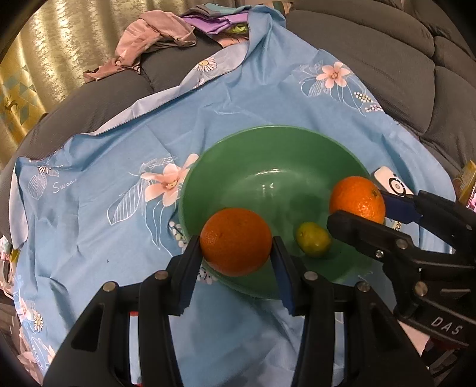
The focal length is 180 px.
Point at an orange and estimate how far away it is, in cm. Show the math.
Position in the image: (235, 238)
Opposite edges: (200, 242), (271, 242)
Apparent span = 271 − 200 = 71 px
Actual span ≈ 4.2 cm
Depth = focal length × actual span ÷ apparent span = 180 × 4.2 ÷ 71 = 10.6 cm
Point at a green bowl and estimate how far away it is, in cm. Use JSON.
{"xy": [281, 174], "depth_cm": 26.2}
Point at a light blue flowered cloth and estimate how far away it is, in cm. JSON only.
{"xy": [93, 211], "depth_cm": 26.2}
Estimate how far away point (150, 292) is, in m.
0.061
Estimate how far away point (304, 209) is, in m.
0.232
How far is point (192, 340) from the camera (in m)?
0.153
